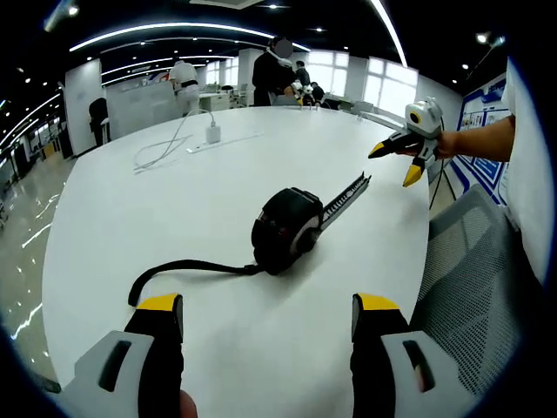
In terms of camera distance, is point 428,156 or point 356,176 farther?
point 356,176

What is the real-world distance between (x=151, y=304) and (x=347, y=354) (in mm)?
175

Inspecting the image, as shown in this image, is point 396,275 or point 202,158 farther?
point 202,158

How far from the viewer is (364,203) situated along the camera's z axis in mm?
334

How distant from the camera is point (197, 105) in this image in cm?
226.3

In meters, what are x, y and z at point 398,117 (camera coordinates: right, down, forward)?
(3.343, -2.558, 3.654)

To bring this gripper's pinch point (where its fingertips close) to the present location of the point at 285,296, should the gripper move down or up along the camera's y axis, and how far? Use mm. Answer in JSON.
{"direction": "down", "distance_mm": 32}

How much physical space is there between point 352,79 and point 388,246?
19.248 feet

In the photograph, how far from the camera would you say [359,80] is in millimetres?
3899

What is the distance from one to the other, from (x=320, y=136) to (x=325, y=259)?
596 millimetres

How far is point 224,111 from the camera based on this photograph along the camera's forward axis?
1005 mm

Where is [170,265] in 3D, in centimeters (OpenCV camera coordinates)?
(-11.5, 5.9, 17.5)

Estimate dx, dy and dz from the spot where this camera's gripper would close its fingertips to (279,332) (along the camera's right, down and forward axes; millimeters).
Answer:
(2, 58, 36)

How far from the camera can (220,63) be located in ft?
16.215

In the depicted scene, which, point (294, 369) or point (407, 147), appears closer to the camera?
point (294, 369)

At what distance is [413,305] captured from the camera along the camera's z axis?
170mm

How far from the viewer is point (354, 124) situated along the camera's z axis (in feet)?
3.543

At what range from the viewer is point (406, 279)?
7.90 inches

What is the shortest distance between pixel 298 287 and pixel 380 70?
5.876m

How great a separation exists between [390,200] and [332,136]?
1.535 feet

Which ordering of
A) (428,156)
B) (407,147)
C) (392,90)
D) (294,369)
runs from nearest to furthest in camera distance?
(294,369)
(428,156)
(407,147)
(392,90)

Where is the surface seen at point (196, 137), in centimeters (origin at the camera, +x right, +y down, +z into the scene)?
(-27.6, -26.5, 57.4)

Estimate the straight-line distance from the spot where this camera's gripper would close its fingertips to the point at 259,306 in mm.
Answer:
70

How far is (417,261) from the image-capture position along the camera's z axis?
0.737 ft

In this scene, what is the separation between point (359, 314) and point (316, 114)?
1370 mm

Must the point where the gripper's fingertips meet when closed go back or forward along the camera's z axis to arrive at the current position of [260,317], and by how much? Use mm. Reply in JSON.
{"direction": "forward", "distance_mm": 47}

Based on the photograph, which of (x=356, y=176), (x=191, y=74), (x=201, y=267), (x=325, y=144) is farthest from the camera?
(x=191, y=74)
